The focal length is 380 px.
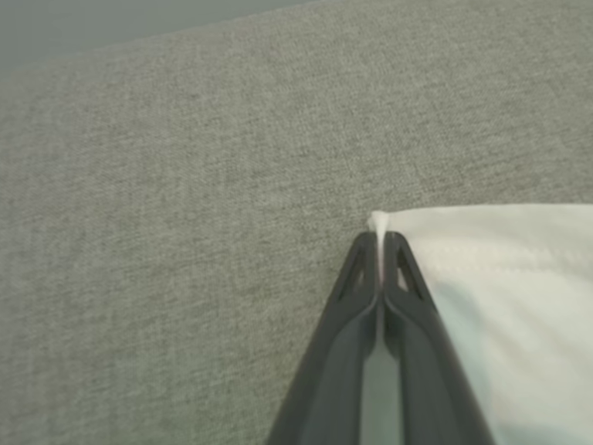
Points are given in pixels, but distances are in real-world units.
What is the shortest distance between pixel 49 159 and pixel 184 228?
0.053m

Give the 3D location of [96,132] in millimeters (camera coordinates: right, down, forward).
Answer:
(-62, -28, 131)

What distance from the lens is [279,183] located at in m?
0.110

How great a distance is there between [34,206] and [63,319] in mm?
37

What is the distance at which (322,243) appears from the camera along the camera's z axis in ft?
0.330

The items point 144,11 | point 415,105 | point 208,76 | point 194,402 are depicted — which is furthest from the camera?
point 144,11

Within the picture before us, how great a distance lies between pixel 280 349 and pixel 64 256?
0.218 ft

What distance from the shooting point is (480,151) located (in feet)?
0.334

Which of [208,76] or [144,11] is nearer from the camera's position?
[208,76]

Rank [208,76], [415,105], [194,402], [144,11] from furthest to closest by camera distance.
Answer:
1. [144,11]
2. [208,76]
3. [415,105]
4. [194,402]

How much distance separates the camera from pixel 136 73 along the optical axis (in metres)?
0.139

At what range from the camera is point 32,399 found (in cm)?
10.1

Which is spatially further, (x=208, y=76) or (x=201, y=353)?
(x=208, y=76)

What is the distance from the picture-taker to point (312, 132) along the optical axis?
11.5 centimetres

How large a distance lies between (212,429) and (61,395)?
0.039 m

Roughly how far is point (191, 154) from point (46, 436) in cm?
7.9

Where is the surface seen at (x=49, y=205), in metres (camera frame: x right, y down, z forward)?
(-0.071, -0.005, 0.122)

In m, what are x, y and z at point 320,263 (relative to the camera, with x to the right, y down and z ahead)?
(0.006, 0.011, 0.098)

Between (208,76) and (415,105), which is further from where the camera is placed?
(208,76)

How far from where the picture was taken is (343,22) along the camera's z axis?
0.437ft

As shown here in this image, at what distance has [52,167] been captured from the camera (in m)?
0.128

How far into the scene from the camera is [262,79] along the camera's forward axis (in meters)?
0.128

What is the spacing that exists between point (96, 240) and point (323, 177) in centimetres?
6.5
